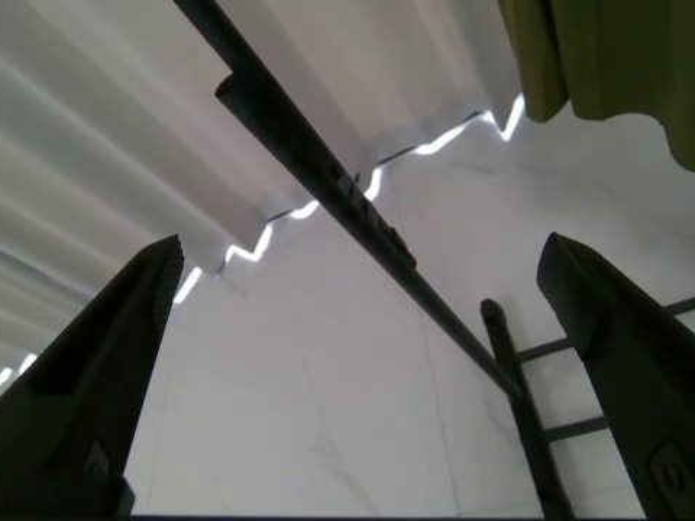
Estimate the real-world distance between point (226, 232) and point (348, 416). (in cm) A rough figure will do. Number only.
66
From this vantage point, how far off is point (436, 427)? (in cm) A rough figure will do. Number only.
88
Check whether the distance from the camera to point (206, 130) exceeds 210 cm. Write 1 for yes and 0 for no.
0
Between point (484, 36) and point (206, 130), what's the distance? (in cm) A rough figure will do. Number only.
70
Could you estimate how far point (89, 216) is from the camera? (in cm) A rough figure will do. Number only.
125
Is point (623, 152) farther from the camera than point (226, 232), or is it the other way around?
point (226, 232)
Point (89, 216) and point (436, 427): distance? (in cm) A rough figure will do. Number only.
104
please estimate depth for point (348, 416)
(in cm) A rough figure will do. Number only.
99
